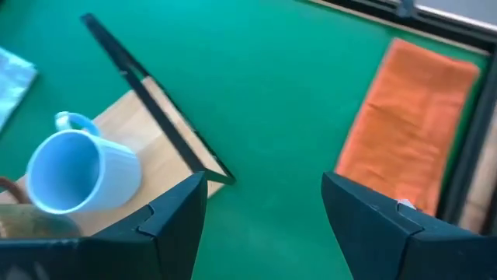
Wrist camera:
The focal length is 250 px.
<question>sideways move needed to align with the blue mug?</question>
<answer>227mm to the left.</answer>
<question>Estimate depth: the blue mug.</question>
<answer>316mm.</answer>
